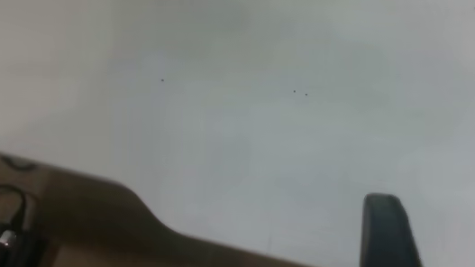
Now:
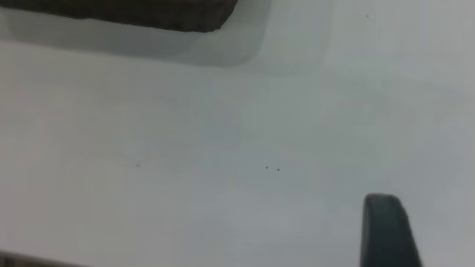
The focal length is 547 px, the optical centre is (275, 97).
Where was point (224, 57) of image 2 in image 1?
out of view
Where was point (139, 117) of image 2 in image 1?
[163, 30]
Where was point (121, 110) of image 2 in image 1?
[145, 21]
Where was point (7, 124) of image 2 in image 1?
[29, 28]
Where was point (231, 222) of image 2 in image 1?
[253, 144]
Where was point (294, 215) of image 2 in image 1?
[318, 142]
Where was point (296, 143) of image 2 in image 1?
[325, 68]
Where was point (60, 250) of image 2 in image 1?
[83, 160]
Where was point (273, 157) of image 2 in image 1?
[301, 81]
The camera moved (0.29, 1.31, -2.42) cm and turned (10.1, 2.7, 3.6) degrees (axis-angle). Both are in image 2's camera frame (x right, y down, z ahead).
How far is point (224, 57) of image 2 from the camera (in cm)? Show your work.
In image 1: out of view, so can't triangulate
Estimated depth ≈ 51.1 cm
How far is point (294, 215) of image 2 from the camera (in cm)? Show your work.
In image 1: (318, 142)
Lens distortion: small
Corrected for the turn = (318, 142) rotated by (-10.1, -2.7, -3.6) degrees = (299, 239)
Shift in y = 239 - 215 = 24 px
Pixels from centre = 239 - 97 = 142 px
Depth = (focal length * move down - pixels from centre * move ahead) / shift = (547 * 1.31 - 142 * (-2.42)) / 24 = (716.57 - (-343.64)) / 24 = 1060.21 / 24 = 44.2 cm
